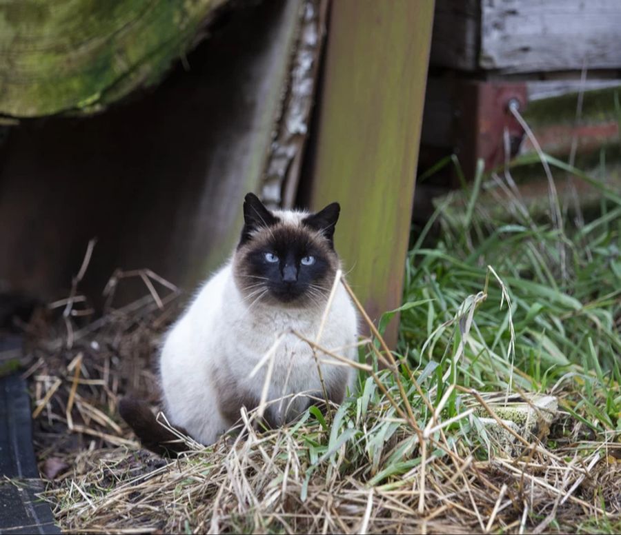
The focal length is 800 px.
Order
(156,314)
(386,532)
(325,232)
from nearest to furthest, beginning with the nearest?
(386,532)
(325,232)
(156,314)

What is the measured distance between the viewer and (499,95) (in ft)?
13.1

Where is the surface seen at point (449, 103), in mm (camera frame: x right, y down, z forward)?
(728, -861, 4211)

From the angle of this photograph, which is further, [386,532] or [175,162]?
[175,162]

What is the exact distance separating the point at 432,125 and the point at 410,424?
2565mm

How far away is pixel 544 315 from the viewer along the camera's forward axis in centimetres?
354

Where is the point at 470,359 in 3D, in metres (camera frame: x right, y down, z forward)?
(0.62, 0.36, 3.10)

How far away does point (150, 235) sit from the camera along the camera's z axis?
4.54 meters

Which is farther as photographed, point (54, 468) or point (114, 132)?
point (114, 132)

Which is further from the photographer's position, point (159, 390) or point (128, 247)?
point (128, 247)

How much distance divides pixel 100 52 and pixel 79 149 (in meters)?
1.79

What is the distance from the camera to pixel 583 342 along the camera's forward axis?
342 cm

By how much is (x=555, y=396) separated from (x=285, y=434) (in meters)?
1.09

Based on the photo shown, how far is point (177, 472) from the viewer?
240 cm

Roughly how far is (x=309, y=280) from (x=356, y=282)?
72 centimetres

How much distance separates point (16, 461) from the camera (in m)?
2.83

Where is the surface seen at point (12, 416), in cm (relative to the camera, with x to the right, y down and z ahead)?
(-120, 60, 325)

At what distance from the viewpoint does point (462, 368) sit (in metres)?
2.90

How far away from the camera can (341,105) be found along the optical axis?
3510 mm

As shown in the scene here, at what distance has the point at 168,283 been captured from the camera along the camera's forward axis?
156 inches

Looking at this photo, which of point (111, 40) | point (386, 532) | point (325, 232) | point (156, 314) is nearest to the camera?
point (386, 532)

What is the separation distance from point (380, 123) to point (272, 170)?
666mm

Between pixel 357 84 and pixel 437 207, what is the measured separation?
36.6 inches
